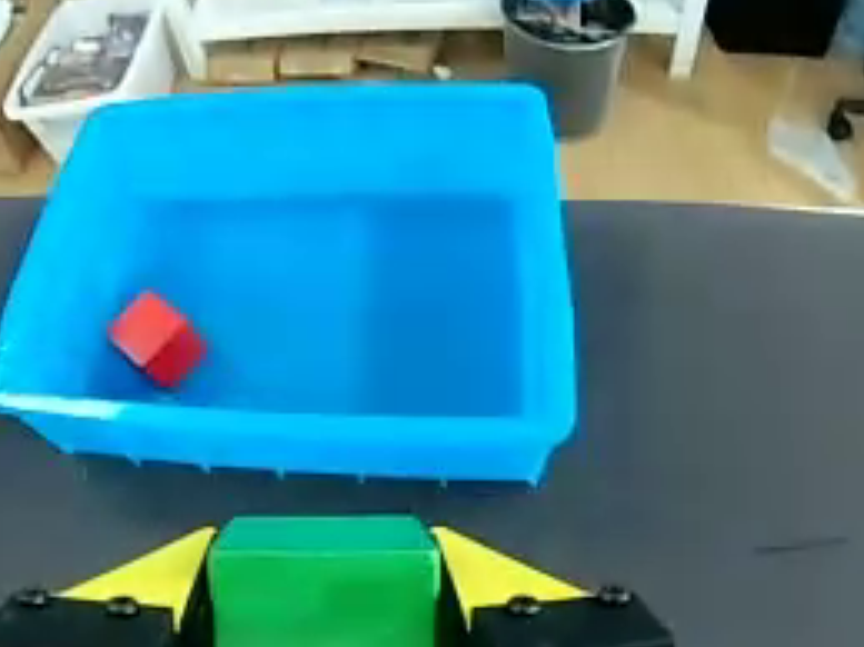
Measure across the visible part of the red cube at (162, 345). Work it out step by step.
True span ≈ 4.1 cm
Endpoints: (125, 308), (188, 372)
Span in pixels = √((188 - 125)² + (372 - 308)²) = 90 px
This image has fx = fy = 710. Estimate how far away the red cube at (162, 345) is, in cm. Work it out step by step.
Depth = focal length · true span / span in pixels = 710 · 4.1 / 90 = 32.3 cm
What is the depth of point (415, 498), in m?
0.277
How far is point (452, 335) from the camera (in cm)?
31.6
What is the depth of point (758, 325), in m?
0.297
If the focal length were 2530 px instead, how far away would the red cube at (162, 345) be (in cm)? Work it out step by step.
Depth = focal length · true span / span in pixels = 2530 · 4.1 / 90 = 115.3 cm
